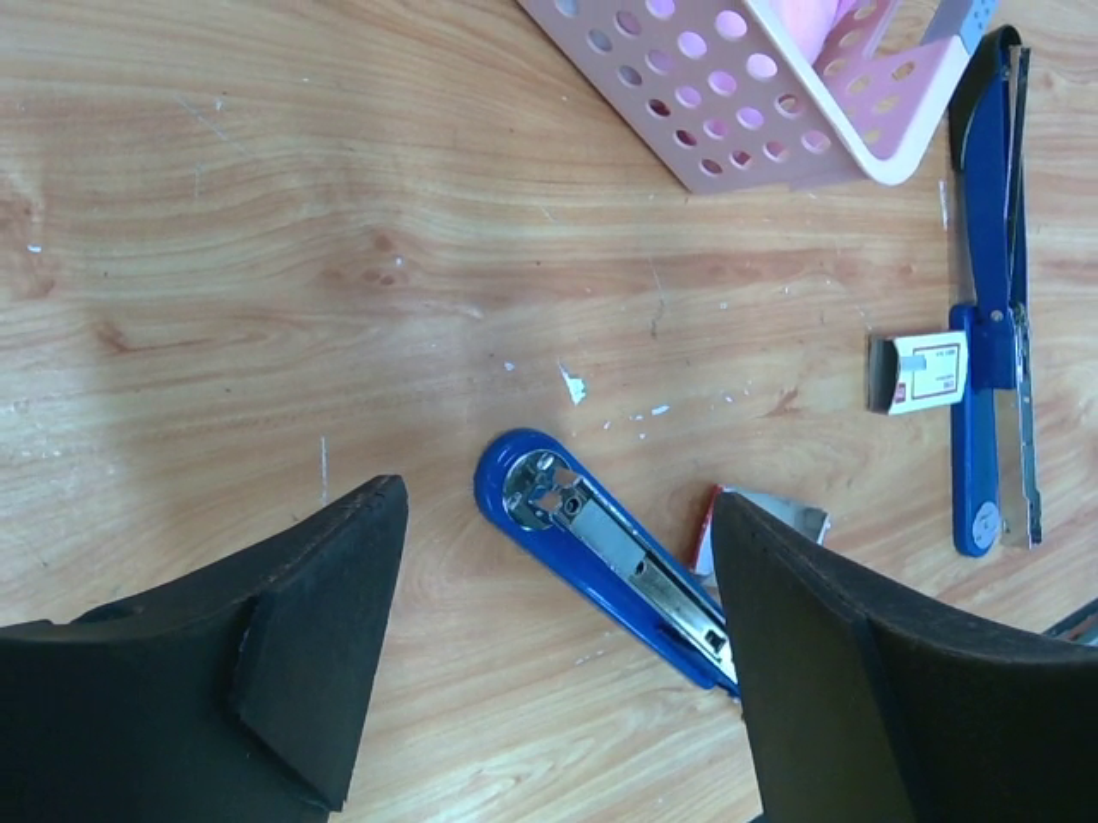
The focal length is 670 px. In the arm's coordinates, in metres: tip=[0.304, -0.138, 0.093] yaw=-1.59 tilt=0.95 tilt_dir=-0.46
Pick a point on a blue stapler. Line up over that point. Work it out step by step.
Blue stapler: pixel (539, 496)
Where the gripper would land: (427, 460)
Gap right in the image ≈ 0.032 m
Gap up in the image ≈ -0.011 m
Image right, in the arm's axes = (cos(yaw), sin(yaw)) = (cos(-1.59), sin(-1.59)) = (-0.019, -1.000)
Image up, in the arm's axes = (-sin(yaw), cos(yaw)) = (1.000, -0.019)
Move = gap right · image right + gap up · image up = 0.032 · (-0.019, -1.000) + (-0.011) · (1.000, -0.019) = (-0.012, -0.032) m
Target = tip + move = (0.304, -0.138) + (-0.012, -0.032) = (0.292, -0.170) m
Distance to move = √((-0.012)² + (-0.032)²) = 0.034 m
Lined up to begin with (within 0.02 m)? 0.034 ≥ 0.02, so no
